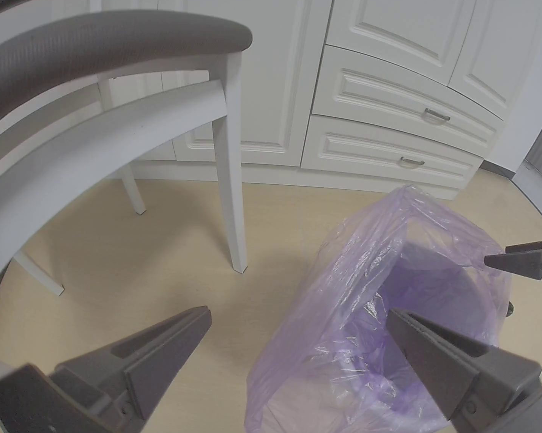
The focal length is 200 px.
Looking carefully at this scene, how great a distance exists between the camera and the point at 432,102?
1.349ft

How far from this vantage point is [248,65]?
15.87 inches

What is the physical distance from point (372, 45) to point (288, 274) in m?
0.600

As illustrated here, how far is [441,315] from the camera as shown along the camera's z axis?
0.601ft

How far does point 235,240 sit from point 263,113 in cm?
35.0

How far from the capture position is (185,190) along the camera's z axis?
0.637 metres

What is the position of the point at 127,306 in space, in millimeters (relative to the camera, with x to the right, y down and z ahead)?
(-321, 196, 363)

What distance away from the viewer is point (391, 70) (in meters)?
0.374

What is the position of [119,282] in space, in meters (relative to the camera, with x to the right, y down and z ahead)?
(-0.366, 0.155, 0.401)

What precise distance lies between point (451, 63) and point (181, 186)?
3.066ft

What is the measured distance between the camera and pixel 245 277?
1.442 ft

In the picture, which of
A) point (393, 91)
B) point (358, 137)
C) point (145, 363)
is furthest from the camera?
point (358, 137)

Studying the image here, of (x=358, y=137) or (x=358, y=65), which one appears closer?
(x=358, y=65)

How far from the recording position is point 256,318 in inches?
14.85

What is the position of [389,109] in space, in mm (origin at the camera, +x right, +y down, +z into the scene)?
(332, -308, 453)

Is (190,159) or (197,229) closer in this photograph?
(197,229)

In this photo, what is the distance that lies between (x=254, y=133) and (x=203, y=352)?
0.545 m

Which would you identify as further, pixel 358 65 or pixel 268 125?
pixel 268 125

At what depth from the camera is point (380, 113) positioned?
1.523ft

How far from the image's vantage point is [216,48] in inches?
4.73

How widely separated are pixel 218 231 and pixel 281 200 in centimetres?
22.2

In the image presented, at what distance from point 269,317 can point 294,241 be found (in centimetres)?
20.8

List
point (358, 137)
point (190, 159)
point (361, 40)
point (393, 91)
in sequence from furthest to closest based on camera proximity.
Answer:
point (190, 159), point (358, 137), point (393, 91), point (361, 40)
